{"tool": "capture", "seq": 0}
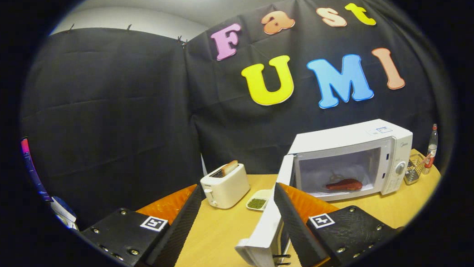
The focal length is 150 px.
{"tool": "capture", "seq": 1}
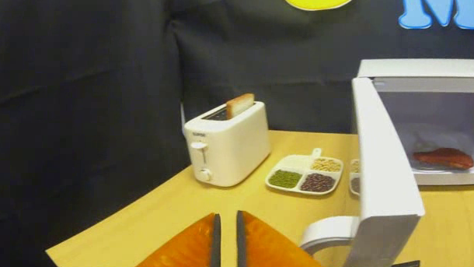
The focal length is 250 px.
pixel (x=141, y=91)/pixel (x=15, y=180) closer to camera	Pixel (x=15, y=180).
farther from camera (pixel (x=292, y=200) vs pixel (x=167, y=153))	Pixel (x=167, y=153).
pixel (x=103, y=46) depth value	67.7 cm.
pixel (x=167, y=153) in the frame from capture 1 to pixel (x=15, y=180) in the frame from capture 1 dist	57.0 cm.
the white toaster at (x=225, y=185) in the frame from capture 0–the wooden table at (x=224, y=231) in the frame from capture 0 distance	19.8 cm.
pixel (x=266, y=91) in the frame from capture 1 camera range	86.3 cm.
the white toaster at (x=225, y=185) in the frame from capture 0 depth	50.4 cm.
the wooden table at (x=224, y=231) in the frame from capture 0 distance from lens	39.1 cm.
